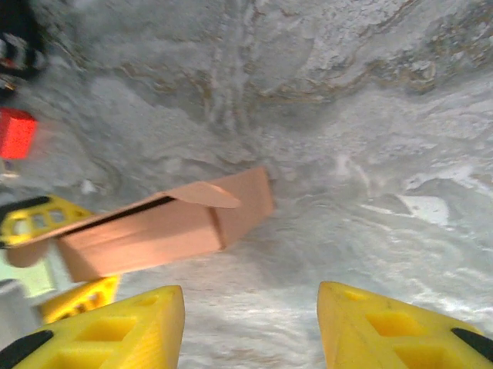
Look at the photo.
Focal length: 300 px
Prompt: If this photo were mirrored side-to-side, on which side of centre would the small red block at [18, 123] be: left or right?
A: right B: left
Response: A

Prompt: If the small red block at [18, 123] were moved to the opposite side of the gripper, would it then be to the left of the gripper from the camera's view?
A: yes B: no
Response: B

